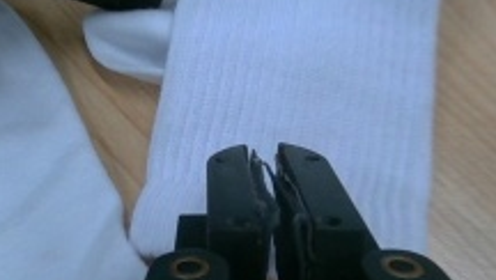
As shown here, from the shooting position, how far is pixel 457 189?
0.419ft

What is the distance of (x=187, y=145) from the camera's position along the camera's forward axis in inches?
5.13

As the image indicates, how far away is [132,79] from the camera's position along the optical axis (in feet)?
0.521

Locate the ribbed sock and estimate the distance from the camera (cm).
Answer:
(308, 21), 14.4 cm

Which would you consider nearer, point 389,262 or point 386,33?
point 389,262

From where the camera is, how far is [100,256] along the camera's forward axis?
0.399 ft

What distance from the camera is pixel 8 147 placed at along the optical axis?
15.5 cm

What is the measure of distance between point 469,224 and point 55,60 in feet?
0.445

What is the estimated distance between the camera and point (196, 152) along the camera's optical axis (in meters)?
0.129

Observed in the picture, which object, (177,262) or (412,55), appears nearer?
(177,262)

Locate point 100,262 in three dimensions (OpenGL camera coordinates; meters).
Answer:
(-0.036, -0.030, -0.119)

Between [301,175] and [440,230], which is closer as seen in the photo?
[301,175]

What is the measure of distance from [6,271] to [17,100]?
5.8cm

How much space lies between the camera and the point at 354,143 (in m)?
0.124

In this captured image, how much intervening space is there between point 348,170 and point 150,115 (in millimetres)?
63

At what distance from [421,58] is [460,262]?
0.174ft

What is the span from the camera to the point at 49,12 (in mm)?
178

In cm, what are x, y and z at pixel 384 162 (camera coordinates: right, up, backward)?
(3.2, -0.5, -11.8)
